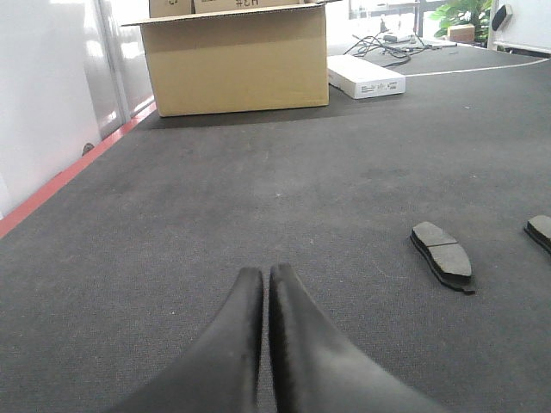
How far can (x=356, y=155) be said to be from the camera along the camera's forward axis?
73.9cm

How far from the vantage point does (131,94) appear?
51.79 inches

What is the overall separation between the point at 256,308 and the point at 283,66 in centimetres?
103.6

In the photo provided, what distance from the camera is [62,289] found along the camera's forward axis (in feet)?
1.47

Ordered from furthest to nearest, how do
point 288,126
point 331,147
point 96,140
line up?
point 96,140 > point 288,126 > point 331,147

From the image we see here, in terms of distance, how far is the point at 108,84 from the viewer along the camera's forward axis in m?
1.15

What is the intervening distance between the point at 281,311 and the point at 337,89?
128.8 cm

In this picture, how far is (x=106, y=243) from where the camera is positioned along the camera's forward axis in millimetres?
531

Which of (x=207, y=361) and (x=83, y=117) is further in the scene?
(x=83, y=117)

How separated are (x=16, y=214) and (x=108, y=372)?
428 millimetres

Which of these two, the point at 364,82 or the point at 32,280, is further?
the point at 364,82

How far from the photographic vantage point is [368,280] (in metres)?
0.41

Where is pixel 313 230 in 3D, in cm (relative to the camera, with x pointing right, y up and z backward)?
(5.7, -4.9, -51.0)

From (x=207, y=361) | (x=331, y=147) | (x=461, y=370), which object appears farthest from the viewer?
(x=331, y=147)

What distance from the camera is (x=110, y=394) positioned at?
1.047 feet

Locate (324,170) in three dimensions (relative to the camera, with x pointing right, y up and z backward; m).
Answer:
(0.093, 0.030, -0.687)

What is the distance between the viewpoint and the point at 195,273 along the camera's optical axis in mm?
452

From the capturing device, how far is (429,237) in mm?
452

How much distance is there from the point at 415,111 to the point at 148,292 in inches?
30.25

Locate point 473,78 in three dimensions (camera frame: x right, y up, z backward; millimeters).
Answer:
(606, 325, -1259)

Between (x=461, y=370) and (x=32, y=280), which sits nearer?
(x=461, y=370)

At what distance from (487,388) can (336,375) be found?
0.28 metres

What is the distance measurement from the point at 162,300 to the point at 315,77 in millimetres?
812
